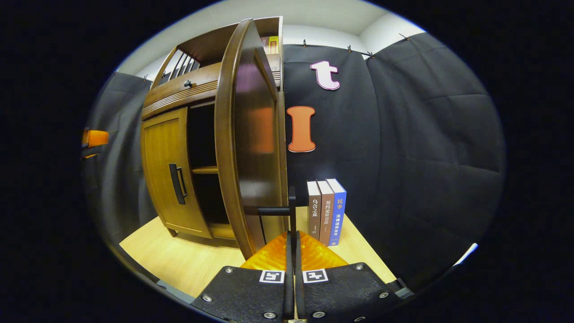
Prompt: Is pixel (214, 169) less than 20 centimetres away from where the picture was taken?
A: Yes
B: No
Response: B

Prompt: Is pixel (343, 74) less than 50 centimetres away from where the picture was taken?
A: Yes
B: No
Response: B

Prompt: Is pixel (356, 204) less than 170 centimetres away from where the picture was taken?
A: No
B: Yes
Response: B

